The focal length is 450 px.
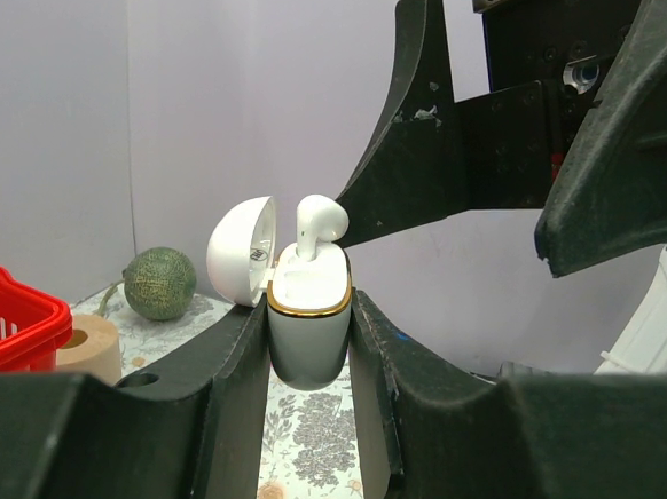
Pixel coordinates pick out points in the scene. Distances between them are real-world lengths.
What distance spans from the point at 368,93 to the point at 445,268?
302 mm

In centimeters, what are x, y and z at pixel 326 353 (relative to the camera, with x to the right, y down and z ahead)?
(-0.2, 2.7, 11.6)

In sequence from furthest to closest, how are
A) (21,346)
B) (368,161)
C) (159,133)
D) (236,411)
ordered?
(159,133), (21,346), (368,161), (236,411)

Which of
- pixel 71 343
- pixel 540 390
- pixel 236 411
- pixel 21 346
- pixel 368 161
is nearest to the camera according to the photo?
pixel 540 390

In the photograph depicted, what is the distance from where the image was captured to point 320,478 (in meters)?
0.52

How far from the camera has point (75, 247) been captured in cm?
77.2

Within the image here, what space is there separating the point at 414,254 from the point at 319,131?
254 millimetres

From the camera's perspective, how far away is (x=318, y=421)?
1.965 ft

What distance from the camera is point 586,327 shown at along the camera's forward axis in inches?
27.91

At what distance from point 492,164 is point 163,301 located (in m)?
0.62

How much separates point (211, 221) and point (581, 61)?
75.1 centimetres

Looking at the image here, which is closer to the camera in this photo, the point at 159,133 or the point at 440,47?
the point at 440,47

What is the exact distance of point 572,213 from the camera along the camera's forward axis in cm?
9.7

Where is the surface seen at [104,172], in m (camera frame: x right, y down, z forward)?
(-0.417, -0.141, 0.796)

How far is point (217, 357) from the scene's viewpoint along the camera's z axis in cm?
8.6

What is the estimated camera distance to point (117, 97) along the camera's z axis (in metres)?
0.78

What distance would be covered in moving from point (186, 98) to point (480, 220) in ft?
1.76

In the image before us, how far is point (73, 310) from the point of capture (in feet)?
2.46

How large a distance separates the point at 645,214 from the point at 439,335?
70.1 cm

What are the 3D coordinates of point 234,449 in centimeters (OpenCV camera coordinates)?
(-1.6, 3.3, 7.3)

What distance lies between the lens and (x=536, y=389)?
0.04 m

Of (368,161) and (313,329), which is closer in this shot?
(313,329)

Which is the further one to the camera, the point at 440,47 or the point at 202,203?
the point at 202,203
